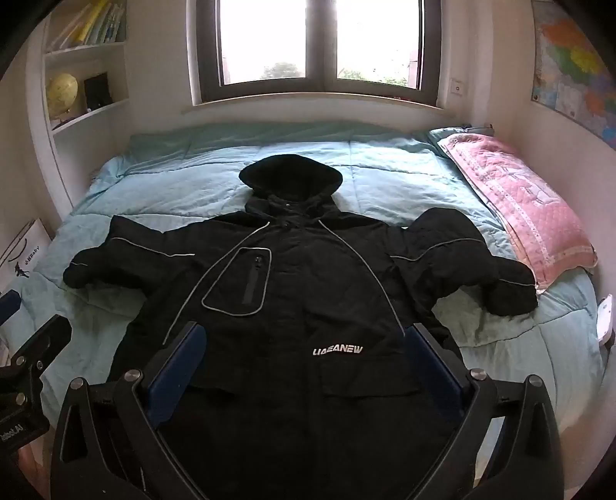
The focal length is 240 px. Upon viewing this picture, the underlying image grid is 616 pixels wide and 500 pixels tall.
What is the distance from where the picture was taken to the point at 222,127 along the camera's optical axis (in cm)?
96.5

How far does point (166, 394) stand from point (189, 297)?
35.9 centimetres

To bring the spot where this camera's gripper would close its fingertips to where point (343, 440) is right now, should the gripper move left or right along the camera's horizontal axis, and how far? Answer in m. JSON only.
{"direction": "right", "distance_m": 0.044}

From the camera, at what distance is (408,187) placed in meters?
0.70

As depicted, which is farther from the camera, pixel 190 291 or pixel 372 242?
pixel 372 242

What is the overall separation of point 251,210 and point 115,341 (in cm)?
43.1

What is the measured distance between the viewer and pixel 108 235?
1.361 ft

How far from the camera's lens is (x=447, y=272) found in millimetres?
349

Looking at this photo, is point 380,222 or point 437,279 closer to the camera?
point 437,279

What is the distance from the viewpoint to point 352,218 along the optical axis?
56.1 cm

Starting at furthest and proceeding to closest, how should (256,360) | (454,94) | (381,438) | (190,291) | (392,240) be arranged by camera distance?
1. (454,94)
2. (392,240)
3. (190,291)
4. (256,360)
5. (381,438)

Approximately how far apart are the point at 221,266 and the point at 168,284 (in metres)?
0.11

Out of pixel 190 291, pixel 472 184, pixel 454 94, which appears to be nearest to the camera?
pixel 190 291

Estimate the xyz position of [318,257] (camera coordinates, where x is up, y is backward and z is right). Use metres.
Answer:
(-0.006, -0.477, 0.023)

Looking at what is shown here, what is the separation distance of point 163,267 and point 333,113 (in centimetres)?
95.5

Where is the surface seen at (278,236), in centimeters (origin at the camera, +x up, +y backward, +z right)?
(4.0, -52.1, -6.4)

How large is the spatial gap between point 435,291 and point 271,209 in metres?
0.41

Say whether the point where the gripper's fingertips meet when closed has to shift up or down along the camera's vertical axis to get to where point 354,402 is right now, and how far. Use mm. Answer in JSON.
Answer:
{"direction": "down", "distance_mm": 162}

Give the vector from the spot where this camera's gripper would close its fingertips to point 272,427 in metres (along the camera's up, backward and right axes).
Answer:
(-0.183, -0.112, -0.046)

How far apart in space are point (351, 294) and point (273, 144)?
79.8cm

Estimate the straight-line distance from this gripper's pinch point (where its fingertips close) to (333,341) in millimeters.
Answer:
235

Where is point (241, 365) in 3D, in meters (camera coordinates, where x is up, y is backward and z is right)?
(-0.160, -0.307, -0.094)

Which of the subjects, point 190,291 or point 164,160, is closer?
point 190,291

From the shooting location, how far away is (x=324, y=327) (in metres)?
0.36

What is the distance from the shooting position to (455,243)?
387 millimetres

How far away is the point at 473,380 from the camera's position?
0.06 metres

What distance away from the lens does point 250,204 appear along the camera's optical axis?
0.58 metres
